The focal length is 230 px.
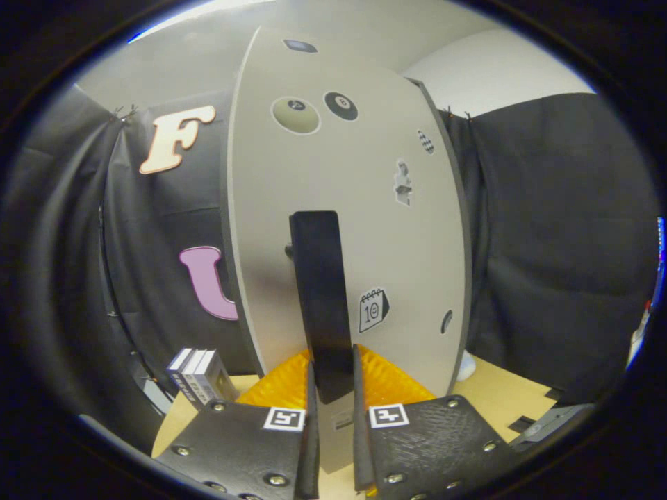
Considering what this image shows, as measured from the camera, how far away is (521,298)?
826 millimetres

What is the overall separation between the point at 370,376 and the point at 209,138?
773 mm

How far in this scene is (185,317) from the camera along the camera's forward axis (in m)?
0.562

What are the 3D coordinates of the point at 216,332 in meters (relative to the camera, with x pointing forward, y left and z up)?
(0.606, 0.371, -0.296)

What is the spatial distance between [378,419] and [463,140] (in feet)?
4.357

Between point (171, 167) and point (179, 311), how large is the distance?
0.495 m

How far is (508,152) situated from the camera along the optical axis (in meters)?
0.801

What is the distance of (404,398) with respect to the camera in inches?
3.04

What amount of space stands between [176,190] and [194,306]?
0.397 metres

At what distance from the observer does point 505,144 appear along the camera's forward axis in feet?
2.619

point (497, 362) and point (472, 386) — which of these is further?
point (497, 362)

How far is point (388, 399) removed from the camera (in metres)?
0.078

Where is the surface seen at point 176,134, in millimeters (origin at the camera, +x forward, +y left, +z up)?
(492, 491, 422)

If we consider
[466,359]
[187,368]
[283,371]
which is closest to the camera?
[283,371]

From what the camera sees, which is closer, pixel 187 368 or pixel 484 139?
pixel 187 368

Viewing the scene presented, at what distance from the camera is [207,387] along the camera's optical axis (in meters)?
0.377

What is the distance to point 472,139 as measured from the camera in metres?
0.960
